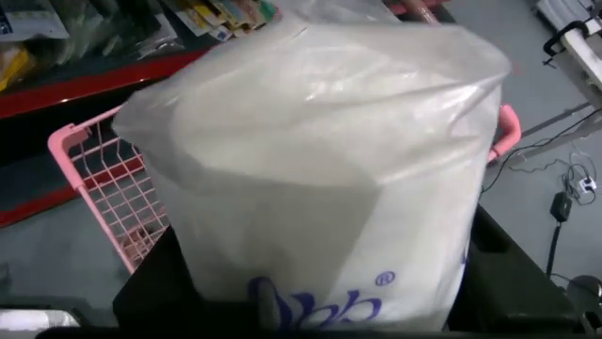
Going straight from the surface at (x=78, y=101) to the surface at (x=506, y=187) covers 178 centimeters.
Measured from the camera, the surface at (x=546, y=169) is 171 centimeters away.
The surface at (x=94, y=314) has a depth from the camera of 92 centimeters.
The surface at (x=492, y=31) appears at a camera distance of 230 centimeters.
The depth gap between the surface at (x=204, y=43) and the farther surface at (x=506, y=187) is 78 centimeters.
The estimated distance from the surface at (x=94, y=314) to the surface at (x=38, y=172) is 44 centimeters.
The estimated depth of the surface at (x=78, y=101) from the camera is 68 centimeters.
